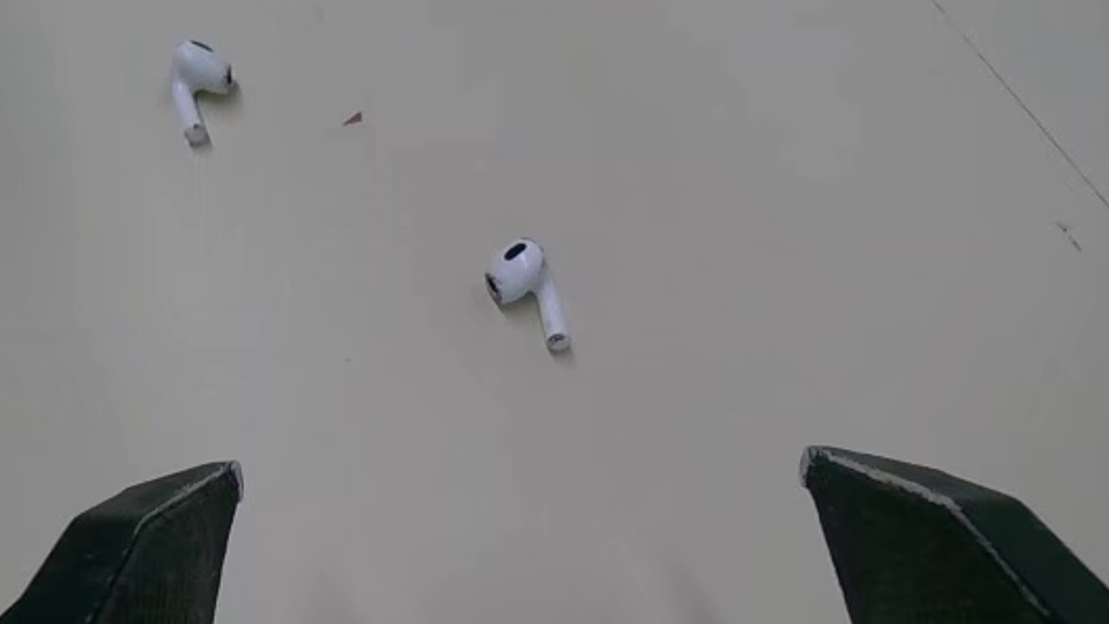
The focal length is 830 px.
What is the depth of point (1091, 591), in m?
0.06
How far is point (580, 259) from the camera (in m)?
0.22
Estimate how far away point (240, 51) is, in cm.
24.3
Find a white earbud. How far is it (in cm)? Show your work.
Location: (198, 70)
Endpoints: (181, 118), (213, 50)
Size in the image = √((213 - 181)² + (118 - 50)²) = 75 px
True size ≈ 2.1 cm
Distance = focal length · true size / size in the image = 830 · 2.1 / 75 = 23.2 cm
